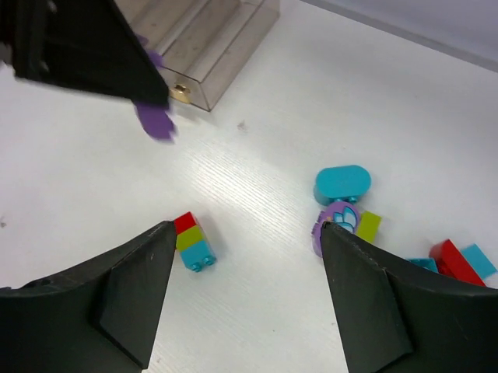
Query: In a swap of the lime green brick @ x=367, y=229 and the teal-blue brick @ x=198, y=256, is the teal-blue brick @ x=198, y=256's trip across the image toward the left or right?
Result: right
Query: To list the lime green brick @ x=367, y=229 ahead of the teal-blue brick @ x=198, y=256 when naming things across the image from one edge to the other, which edge, right or left, do you begin at?
Result: right
